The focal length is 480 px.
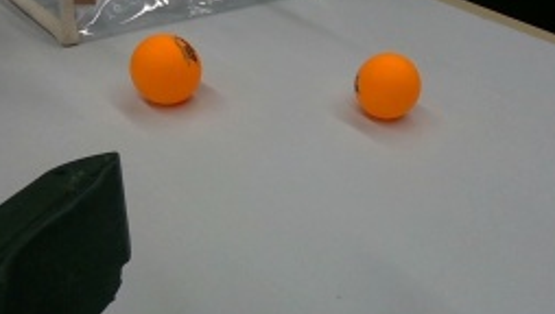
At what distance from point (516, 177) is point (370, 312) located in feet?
0.429

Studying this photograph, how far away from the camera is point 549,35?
1.504 ft

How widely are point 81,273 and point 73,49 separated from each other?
0.297 m

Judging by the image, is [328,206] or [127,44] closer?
[328,206]

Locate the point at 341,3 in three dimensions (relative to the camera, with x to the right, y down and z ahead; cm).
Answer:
(6.3, -15.0, 45.3)

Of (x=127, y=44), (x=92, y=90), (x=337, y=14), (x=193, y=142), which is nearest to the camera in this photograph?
(x=193, y=142)

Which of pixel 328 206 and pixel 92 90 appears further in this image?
pixel 92 90

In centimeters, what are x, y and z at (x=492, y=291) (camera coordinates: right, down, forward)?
(9.0, 5.6, 19.4)

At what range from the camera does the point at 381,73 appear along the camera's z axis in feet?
0.891

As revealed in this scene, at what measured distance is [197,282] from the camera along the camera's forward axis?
0.620ft

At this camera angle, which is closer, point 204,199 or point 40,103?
point 204,199

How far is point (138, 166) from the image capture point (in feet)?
0.789

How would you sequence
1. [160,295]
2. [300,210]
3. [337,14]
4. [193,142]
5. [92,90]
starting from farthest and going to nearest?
[337,14] → [92,90] → [193,142] → [300,210] → [160,295]

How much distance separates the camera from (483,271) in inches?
7.96

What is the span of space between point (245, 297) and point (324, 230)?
0.163 feet

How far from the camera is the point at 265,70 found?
1.084 feet

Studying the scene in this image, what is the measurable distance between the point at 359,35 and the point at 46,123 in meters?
0.246

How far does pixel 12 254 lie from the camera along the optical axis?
58mm

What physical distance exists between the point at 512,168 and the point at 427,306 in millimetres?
119

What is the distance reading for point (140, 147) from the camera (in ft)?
0.830

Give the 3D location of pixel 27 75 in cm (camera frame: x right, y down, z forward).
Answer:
(-15.2, -5.0, 29.9)

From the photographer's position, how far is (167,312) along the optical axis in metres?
0.178

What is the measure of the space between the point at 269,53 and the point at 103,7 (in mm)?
146
